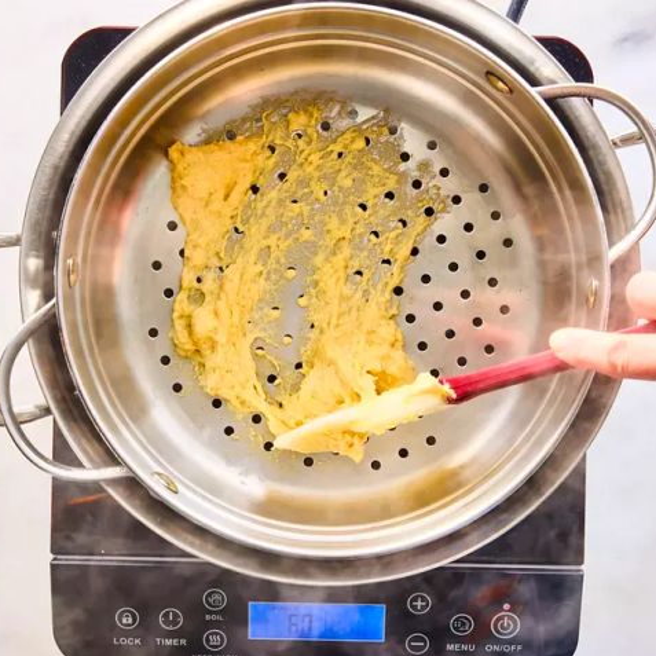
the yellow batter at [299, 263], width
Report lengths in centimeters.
12

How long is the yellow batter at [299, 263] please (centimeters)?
18

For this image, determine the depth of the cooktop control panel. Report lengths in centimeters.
67

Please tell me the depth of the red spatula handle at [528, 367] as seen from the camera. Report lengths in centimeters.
60

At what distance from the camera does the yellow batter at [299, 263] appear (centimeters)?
66

